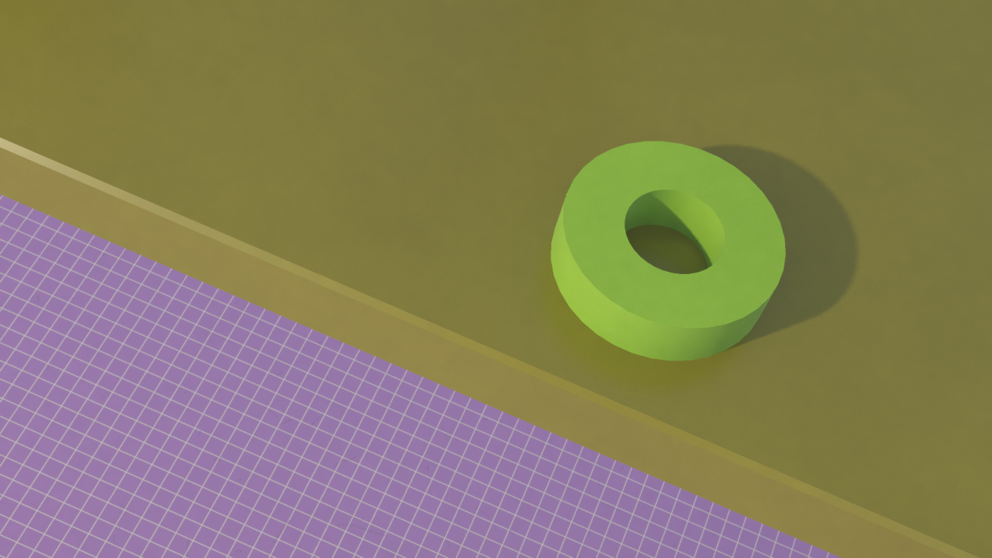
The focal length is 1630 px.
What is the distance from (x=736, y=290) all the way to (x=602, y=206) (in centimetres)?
4.9

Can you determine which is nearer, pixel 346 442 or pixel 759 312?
pixel 759 312

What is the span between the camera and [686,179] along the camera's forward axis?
1.697 feet

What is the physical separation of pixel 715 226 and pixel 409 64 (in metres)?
0.118

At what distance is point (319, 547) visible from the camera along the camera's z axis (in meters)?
1.386

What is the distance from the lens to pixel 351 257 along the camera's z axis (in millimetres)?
502

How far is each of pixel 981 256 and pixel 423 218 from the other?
0.188 meters

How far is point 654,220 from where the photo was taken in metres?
0.527

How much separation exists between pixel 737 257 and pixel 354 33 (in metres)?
0.152

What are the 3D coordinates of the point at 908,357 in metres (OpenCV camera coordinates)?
(0.130, 0.025, 0.517)

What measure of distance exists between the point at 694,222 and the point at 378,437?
37.81 inches

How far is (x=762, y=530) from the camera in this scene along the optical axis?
57.78 inches

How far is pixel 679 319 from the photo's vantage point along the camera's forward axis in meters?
0.487

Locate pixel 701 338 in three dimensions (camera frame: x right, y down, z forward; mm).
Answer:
(62, 18, 491)

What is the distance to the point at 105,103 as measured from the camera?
1.703ft

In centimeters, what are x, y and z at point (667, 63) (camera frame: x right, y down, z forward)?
(6.0, -7.5, 57.0)

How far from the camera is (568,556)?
142.1cm

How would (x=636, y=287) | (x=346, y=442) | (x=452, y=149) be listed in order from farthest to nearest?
(x=346, y=442), (x=452, y=149), (x=636, y=287)

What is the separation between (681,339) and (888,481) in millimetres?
75

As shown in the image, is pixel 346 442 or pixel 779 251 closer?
pixel 779 251

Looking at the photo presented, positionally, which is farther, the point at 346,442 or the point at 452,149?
the point at 346,442

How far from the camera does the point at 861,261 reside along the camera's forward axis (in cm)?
53.5

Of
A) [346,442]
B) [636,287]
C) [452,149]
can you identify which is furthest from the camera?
[346,442]
